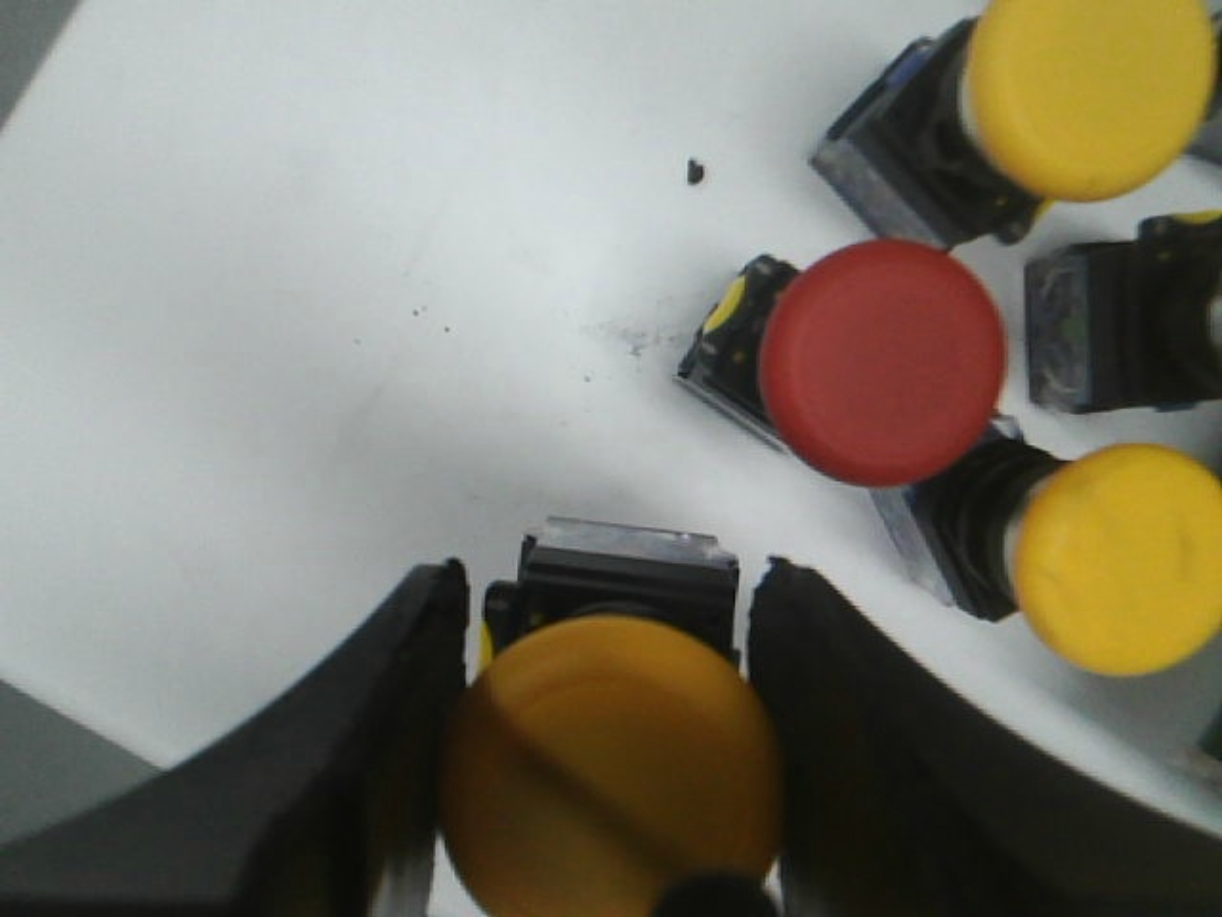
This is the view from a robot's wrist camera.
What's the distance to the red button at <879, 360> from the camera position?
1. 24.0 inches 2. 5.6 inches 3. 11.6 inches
2.
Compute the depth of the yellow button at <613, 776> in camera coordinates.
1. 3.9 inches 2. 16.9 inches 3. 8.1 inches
1.
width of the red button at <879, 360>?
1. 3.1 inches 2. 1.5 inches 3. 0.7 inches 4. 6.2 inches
2.
